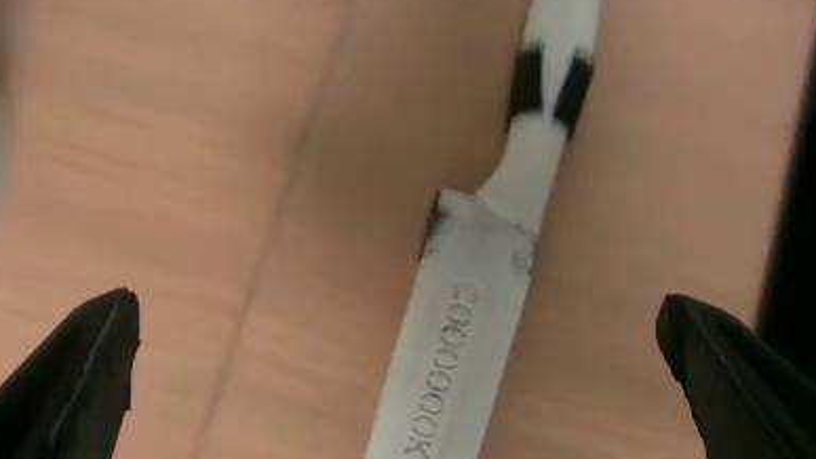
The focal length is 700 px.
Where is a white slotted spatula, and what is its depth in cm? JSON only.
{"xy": [462, 316], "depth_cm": 29.3}
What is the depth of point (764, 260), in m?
0.31
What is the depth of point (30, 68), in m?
0.34
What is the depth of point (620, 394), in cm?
30.2
